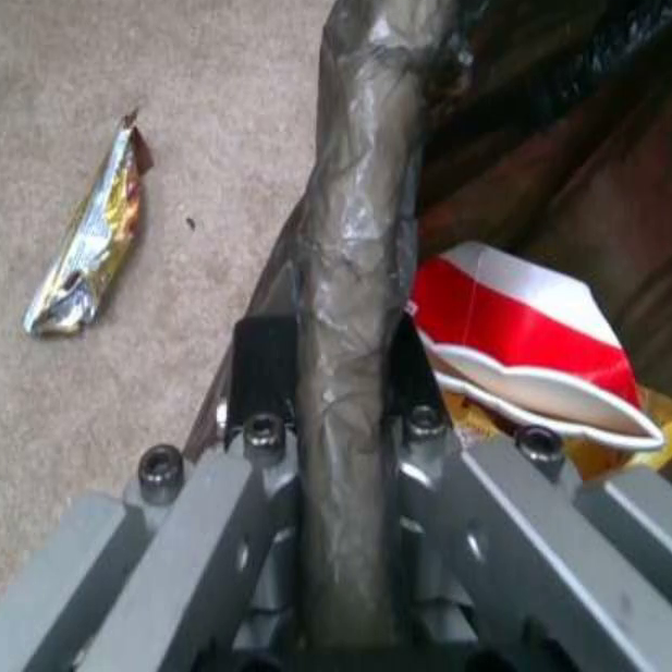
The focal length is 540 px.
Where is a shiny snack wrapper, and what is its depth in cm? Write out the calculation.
Position in the image: (104, 227)
Opposite edges: (52, 333), (145, 143)
Apparent size = √((145 - 52)² + (333 - 143)²) = 212 px
True size ≈ 18.9 cm
Distance from the camera = focal length × true size / apparent size = 540 × 18.9 / 212 = 48.1 cm
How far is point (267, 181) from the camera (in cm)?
56.6
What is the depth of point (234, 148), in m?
0.589
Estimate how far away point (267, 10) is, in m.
0.739
